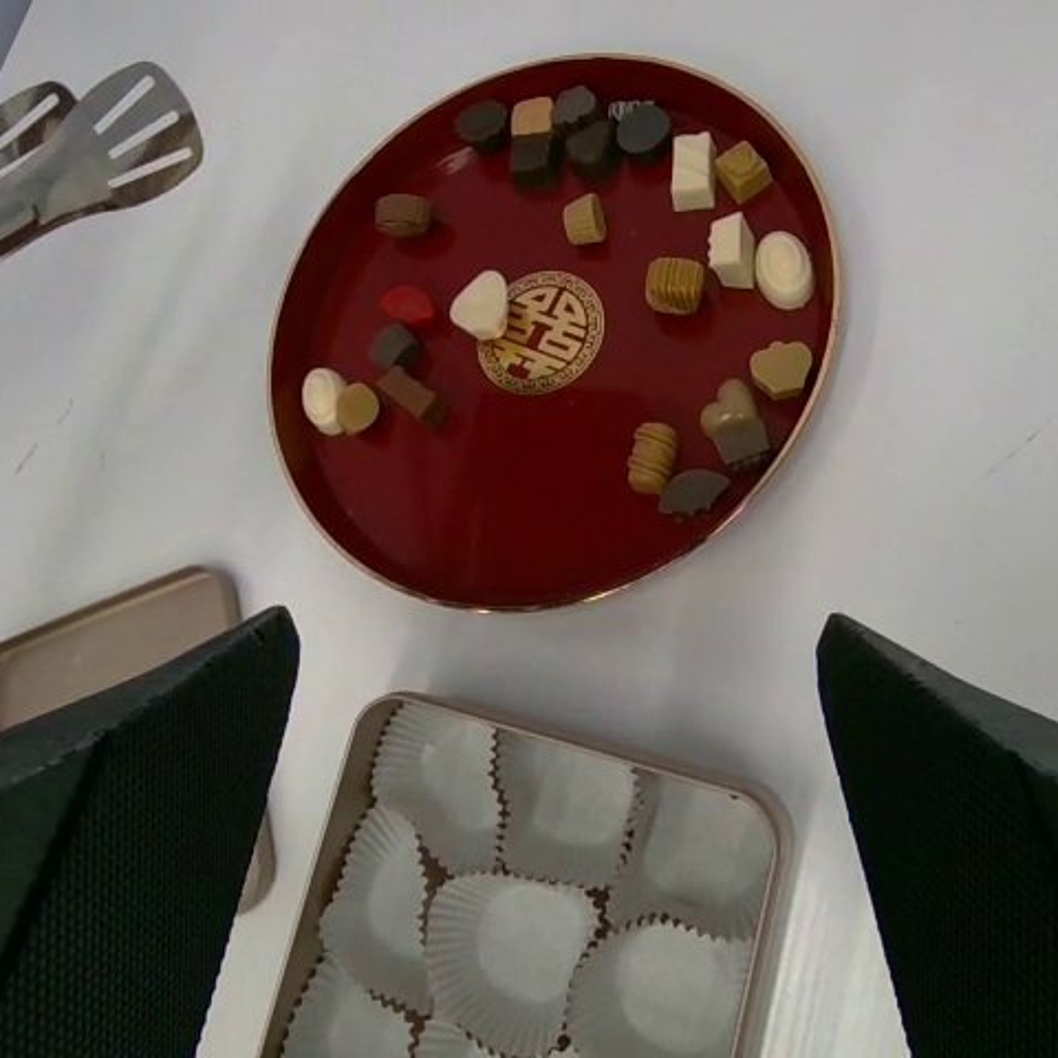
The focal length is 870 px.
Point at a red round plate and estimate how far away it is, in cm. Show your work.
Position in the image: (505, 508)
Edges: (348, 557), (759, 108)
Size in the image = sqrt((759 - 348)**2 + (557 - 108)**2) = 609 px
Physical size ~ 29.8 cm
Depth = focal length * physical size / size in the image = 870 * 29.8 / 609 = 42.6 cm
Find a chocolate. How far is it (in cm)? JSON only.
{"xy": [642, 133], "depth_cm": 44.9}
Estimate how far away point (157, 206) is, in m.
0.572
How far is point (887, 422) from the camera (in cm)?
38.3
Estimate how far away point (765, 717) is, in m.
0.366
